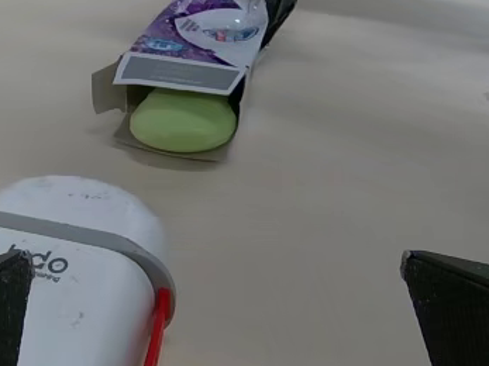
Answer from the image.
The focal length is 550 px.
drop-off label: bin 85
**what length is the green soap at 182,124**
About 5.3 centimeters

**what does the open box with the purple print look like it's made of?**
it looks like it's made of thin cardboard.

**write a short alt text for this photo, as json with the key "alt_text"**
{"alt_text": "a green bar of soap sticking out of an open purple box, near a white rounded object with a grey band and a red cord, on a pale surface"}

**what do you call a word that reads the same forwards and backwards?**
a palindrome

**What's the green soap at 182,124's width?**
About 3.0 centimeters

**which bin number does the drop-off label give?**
bin 85

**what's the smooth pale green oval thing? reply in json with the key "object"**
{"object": "bar of soap"}

